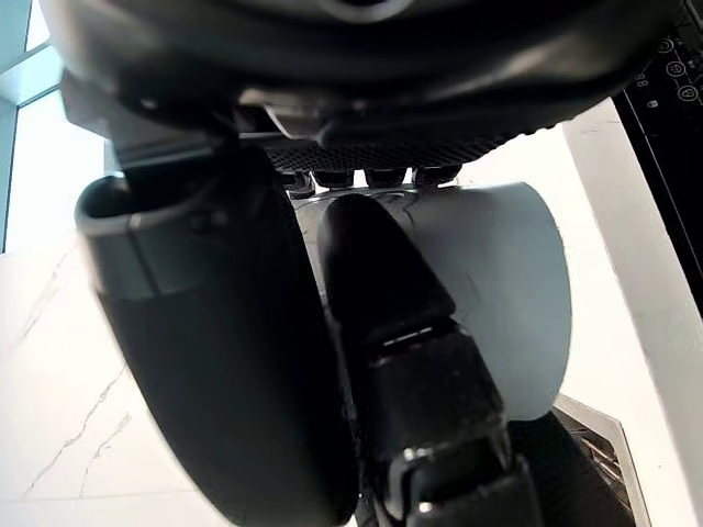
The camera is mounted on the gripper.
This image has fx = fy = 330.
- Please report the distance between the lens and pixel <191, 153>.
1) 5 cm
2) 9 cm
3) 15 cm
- 1
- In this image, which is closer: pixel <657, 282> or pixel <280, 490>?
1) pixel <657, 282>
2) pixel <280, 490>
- 2
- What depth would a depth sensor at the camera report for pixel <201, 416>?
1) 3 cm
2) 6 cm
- 2
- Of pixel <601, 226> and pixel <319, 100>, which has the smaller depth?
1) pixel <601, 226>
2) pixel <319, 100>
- 2
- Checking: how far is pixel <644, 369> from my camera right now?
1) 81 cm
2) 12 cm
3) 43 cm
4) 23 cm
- 4
